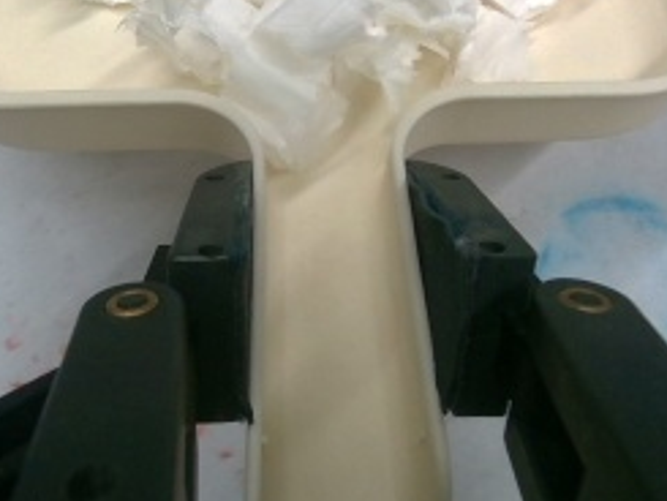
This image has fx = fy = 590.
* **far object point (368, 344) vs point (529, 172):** point (529, 172)
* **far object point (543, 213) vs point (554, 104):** point (543, 213)
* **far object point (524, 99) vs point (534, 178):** point (534, 178)
